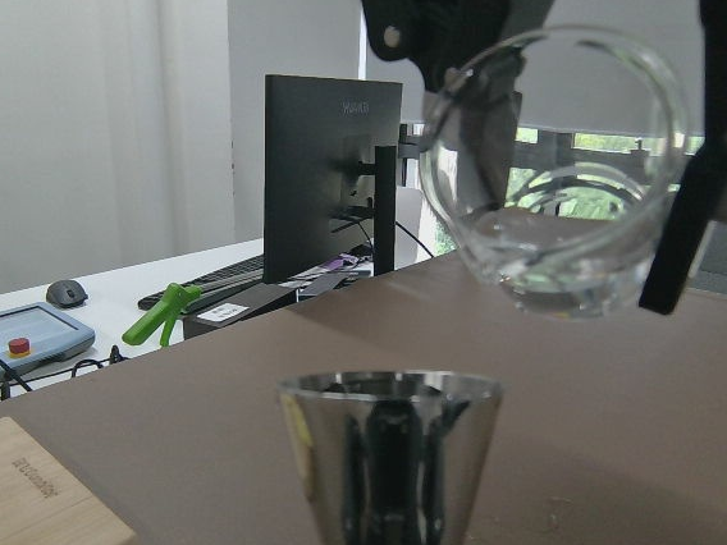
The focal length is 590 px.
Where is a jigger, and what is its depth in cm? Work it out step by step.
Pixel: (389, 475)
Edge pixels: (301, 479), (480, 479)
Size in pixels = 480 - 301 = 179 px
True size ≈ 4.3 cm
Depth = focal length × true size / size in pixels = 590 × 4.3 / 179 = 14.2 cm
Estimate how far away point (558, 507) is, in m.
0.492
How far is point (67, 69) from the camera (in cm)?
249.3
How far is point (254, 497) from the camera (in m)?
0.496
